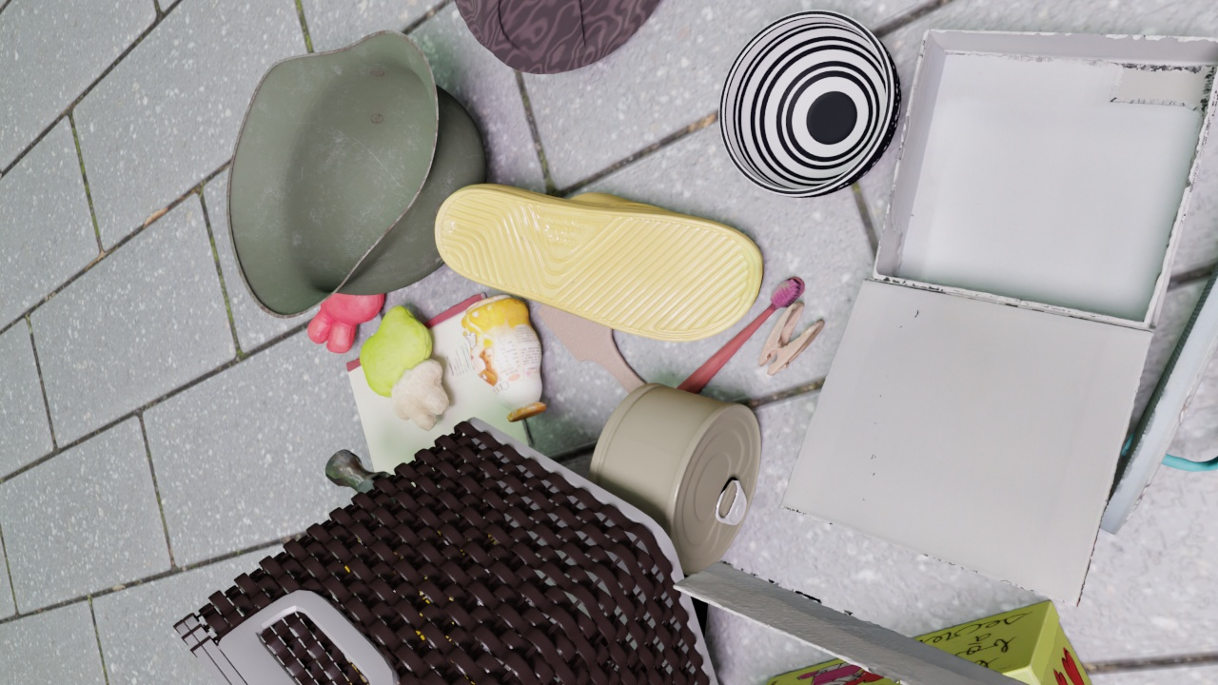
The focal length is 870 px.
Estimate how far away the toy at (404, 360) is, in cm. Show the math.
Opposite edges: (373, 334), (447, 409)
True span ≈ 10.2 cm
Apparent span = sqrt((447 - 373)^2 + (409 - 334)^2) = 105 px
Depth = focal length * true span / apparent span = 870 * 10.2 / 105 = 84.5 cm
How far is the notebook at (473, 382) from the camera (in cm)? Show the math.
Opposite edges: (353, 398), (541, 363)
True span ≈ 18.9 cm
Apparent span = sqrt((541 - 353)^2 + (398 - 363)^2) = 191 px
Depth = focal length * true span / apparent span = 870 * 18.9 / 191 = 86.1 cm
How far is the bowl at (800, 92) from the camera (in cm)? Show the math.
Opposite edges: (810, 10), (810, 197)
True span ≈ 12.9 cm
Apparent span = 197 - 10 = 187 px
Depth = focal length * true span / apparent span = 870 * 12.9 / 187 = 60.0 cm
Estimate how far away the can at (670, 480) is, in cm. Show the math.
Opposite edges: (624, 398), (744, 518)
True span ≈ 12.6 cm
Apparent span = sqrt((744 - 624)^2 + (518 - 398)^2) = 170 px
Depth = focal length * true span / apparent span = 870 * 12.6 / 170 = 64.5 cm
